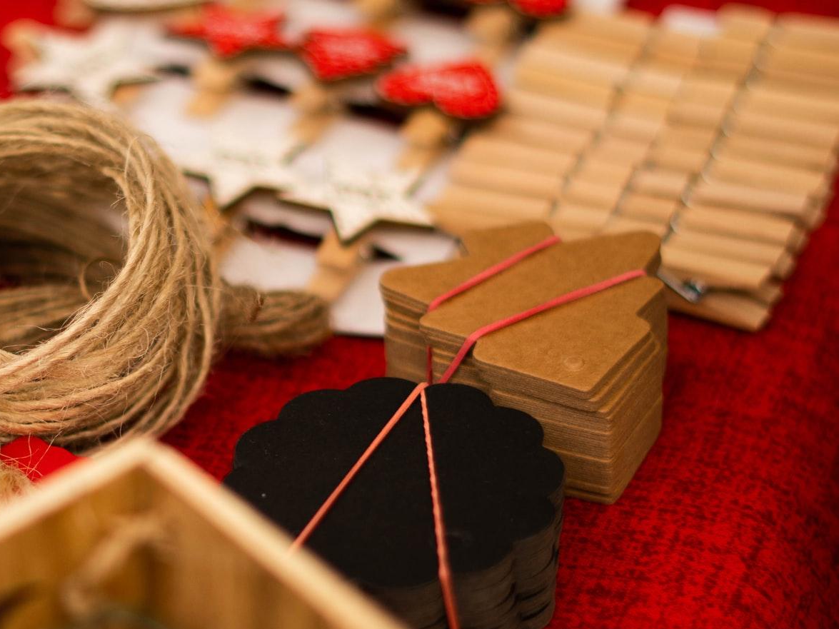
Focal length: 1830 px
What's the camera depth reading for the wooden star ornament at (360, 198)?
(a) 1383 mm (b) 2463 mm (c) 777 mm (d) 436 mm
Answer:
d
